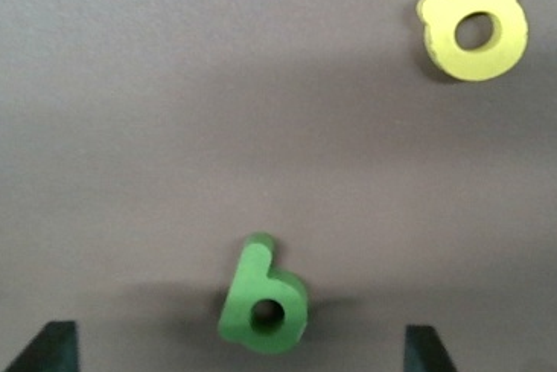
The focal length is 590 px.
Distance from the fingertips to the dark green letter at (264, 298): 1.3 cm.
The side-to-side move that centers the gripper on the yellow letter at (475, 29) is 6.1 cm right.
